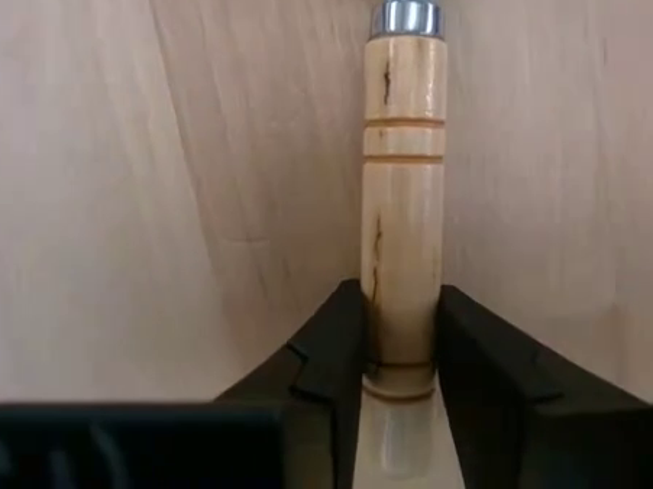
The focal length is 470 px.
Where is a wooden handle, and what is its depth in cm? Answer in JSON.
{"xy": [407, 60], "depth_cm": 8.9}
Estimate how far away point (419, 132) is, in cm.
9.1
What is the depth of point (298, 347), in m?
0.074
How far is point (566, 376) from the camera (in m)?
0.065
